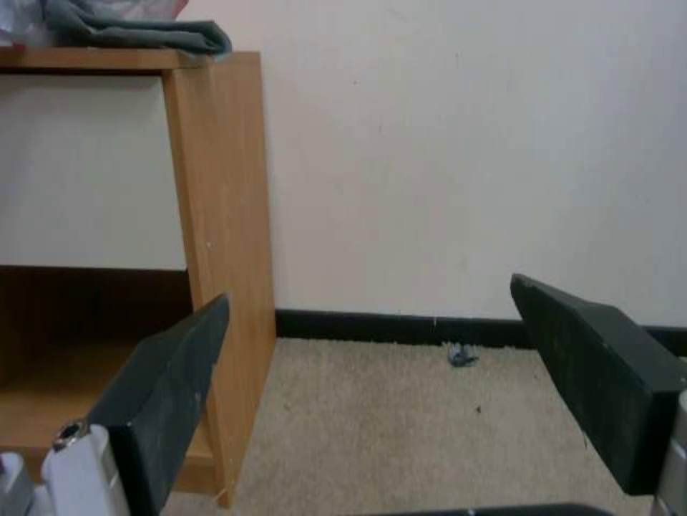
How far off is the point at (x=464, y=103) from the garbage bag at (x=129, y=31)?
~0.535 m
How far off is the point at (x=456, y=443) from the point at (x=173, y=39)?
~0.607 m
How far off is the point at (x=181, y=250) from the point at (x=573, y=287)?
~0.774 m
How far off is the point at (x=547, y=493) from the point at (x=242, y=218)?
~0.584 m
